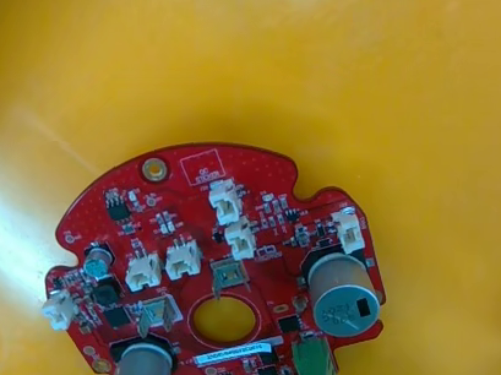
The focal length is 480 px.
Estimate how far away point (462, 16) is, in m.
0.12
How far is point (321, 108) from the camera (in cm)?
12.5
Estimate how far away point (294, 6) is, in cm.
11.7
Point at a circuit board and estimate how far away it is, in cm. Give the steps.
Position in the image: (147, 245)
Edge pixels: (47, 276), (380, 276)
Span in the image = 380 − 47 = 333 px
Physical span ≈ 9.2 cm
Depth = focal length × physical span / span in the image = 480 × 9.2 / 333 = 13.3 cm
